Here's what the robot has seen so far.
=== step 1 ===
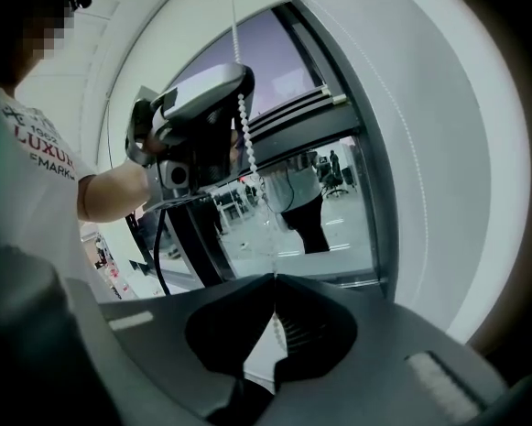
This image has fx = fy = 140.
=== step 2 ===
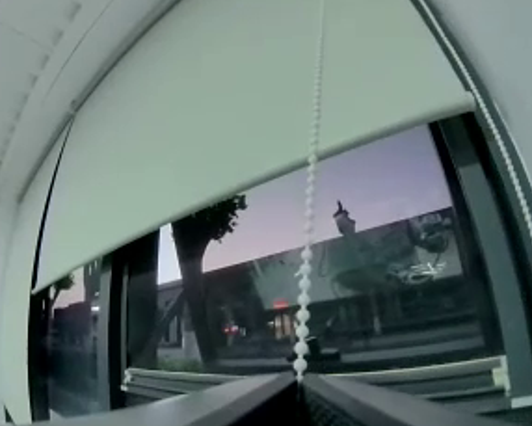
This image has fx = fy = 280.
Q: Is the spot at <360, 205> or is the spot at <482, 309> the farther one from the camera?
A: The spot at <360, 205>.
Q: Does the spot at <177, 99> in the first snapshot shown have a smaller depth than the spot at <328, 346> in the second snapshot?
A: Yes.
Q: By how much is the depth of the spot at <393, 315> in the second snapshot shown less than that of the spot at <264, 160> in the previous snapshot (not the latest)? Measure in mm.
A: 57 millimetres.
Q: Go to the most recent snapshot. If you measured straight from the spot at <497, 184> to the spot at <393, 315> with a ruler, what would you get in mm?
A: Approx. 215 millimetres.
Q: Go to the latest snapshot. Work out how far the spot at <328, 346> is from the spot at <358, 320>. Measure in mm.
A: Approx. 61 millimetres.
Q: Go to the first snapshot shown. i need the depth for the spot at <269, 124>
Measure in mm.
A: Approx. 347 millimetres.
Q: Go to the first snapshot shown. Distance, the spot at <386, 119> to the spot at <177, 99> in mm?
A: Approx. 323 millimetres.
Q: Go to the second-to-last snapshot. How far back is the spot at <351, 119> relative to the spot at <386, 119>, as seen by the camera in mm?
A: Approx. 90 millimetres.
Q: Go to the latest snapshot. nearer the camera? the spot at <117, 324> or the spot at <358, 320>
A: The spot at <358, 320>.
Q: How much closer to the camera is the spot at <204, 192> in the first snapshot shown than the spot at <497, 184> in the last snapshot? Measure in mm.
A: 90 millimetres.
